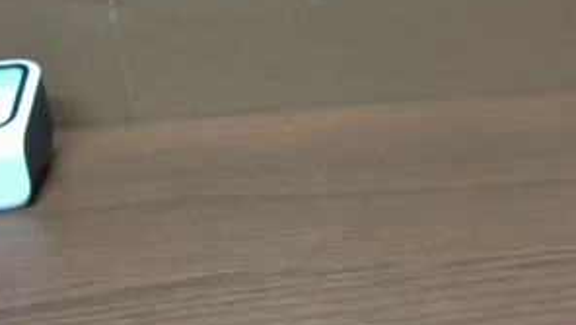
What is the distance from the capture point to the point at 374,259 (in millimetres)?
412

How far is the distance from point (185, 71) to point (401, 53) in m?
0.215

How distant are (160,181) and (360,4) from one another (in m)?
0.251

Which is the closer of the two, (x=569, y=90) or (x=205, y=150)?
(x=205, y=150)

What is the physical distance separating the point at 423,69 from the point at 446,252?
0.263 m

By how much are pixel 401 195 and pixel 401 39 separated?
0.197 meters

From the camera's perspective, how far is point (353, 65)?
2.052 ft

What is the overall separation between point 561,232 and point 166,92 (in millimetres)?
393

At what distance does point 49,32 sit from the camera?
1.994ft

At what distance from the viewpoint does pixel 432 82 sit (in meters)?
0.636

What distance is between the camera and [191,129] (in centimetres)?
62.1

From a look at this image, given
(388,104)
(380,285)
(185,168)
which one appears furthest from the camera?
(388,104)

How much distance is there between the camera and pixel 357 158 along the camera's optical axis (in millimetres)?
538

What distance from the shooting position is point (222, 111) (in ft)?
2.133

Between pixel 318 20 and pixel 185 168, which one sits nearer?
pixel 185 168

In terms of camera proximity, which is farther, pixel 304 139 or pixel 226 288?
pixel 304 139

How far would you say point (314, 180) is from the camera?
0.514 metres

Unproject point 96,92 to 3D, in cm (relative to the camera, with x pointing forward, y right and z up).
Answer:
(63.8, -19.6, 7.2)

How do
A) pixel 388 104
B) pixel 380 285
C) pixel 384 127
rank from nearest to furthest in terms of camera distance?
pixel 380 285
pixel 384 127
pixel 388 104

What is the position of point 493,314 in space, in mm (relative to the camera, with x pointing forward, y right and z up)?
(360, 115, -85)

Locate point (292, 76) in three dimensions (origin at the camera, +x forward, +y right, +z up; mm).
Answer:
(632, 5, 86)

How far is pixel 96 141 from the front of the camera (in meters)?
0.617

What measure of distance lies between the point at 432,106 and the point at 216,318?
338 millimetres
